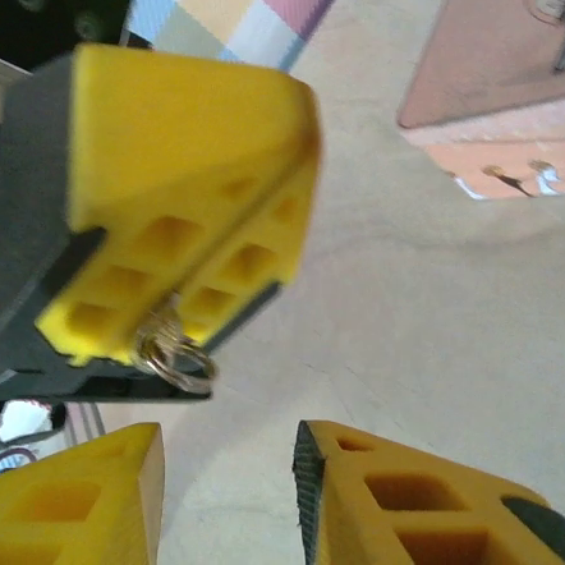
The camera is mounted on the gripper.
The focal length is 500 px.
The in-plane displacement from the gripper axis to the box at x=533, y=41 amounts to 16.4 cm right and 6.0 cm up.
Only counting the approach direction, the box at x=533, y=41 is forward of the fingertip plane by 22.3 cm.
